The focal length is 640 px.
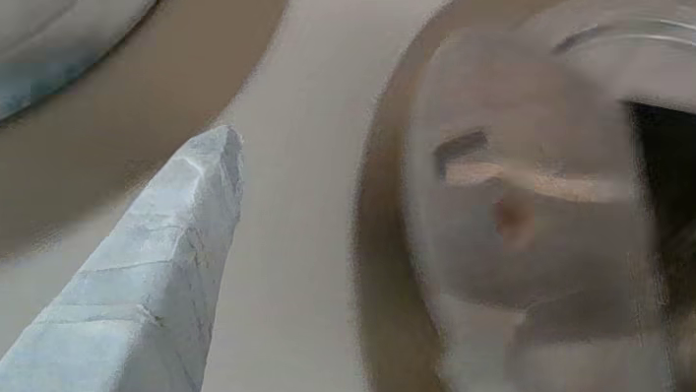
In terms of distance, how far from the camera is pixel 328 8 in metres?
0.236

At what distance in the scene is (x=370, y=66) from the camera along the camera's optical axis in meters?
0.233

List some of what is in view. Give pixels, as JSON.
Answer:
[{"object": "stainless lid", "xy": [537, 225]}, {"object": "countertop well", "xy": [382, 254]}]

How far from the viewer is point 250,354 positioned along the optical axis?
0.627 ft

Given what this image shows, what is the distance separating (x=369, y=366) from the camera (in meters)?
0.198

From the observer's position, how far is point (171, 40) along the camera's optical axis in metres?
0.219

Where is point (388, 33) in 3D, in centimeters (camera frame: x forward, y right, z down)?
(23.8, 1.6, -6.1)

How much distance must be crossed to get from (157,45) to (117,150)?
0.039 m

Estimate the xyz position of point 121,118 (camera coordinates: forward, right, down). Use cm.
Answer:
(20.7, -6.9, -2.4)

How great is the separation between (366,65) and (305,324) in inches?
3.75

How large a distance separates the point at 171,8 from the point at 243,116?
4.5 centimetres

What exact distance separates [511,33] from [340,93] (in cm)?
7.6

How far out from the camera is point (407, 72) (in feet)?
0.774

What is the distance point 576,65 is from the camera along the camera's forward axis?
252 millimetres

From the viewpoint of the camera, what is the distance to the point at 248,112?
217 mm
